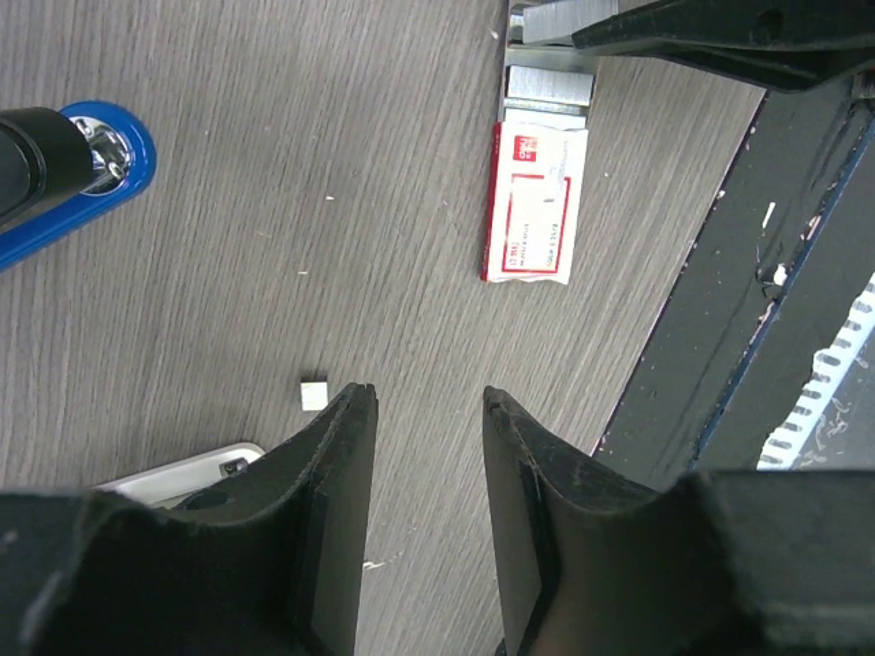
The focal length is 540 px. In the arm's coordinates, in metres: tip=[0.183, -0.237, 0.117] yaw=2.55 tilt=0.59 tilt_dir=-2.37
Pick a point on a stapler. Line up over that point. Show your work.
Stapler: at (60, 222)
Spot straight below the gripper: (396, 304)
Gap right in the picture ≈ -0.131 m
Gap up in the picture ≈ 0.041 m
Picture right, in the arm's axes = (cos(yaw), sin(yaw)) = (cos(2.55), sin(2.55)) = (-0.830, 0.558)
Picture up, in the arm's axes = (-sin(yaw), cos(yaw)) = (-0.558, -0.830)
Move = gap right × picture right + gap up × picture up = -0.131 × (-0.830, 0.558) + 0.041 × (-0.558, -0.830) = (0.086, -0.107) m
New position = tip + move = (0.183, -0.237) + (0.086, -0.107) = (0.269, -0.344) m
Distance to move = √(0.086² + (-0.107)²) = 0.137 m
Lined up before moving (within 0.02 m)? 0.137 ≥ 0.02, so no
